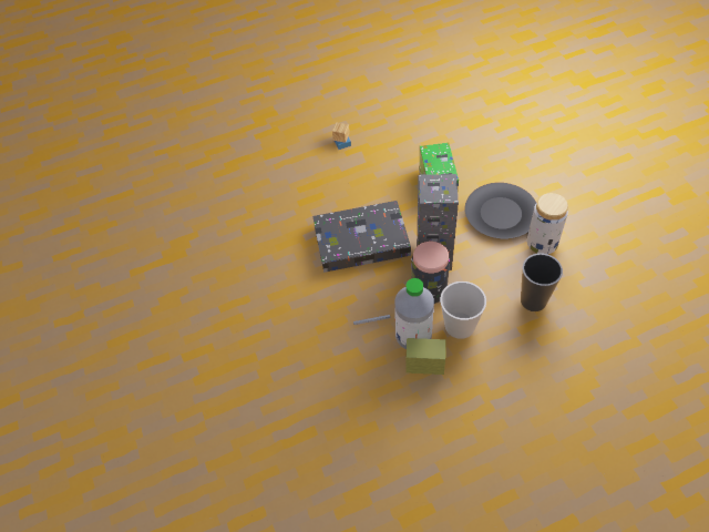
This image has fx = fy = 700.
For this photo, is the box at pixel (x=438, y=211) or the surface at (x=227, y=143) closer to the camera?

the box at pixel (x=438, y=211)

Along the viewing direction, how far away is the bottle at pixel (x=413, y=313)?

1.23 m

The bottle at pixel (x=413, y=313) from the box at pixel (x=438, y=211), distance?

0.20 m

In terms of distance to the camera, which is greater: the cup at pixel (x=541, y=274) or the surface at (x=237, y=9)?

the surface at (x=237, y=9)

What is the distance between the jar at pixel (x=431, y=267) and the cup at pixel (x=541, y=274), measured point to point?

0.23 m

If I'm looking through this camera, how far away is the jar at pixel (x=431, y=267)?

1.29 m

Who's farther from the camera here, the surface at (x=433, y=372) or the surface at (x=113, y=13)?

the surface at (x=113, y=13)

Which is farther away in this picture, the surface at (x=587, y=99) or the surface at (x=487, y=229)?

the surface at (x=587, y=99)

